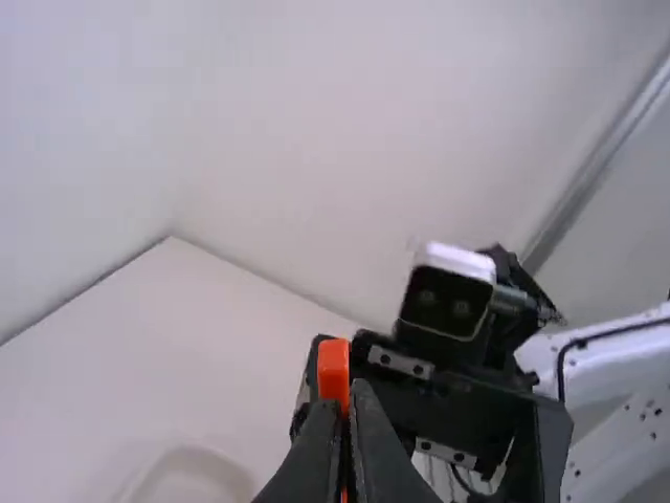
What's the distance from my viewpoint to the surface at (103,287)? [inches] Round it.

29 in

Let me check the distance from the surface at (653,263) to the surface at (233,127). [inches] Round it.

38 in

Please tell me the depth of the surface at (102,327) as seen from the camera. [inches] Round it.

26 in

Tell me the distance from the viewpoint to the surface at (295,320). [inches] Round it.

37 in

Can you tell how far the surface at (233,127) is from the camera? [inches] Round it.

36 in

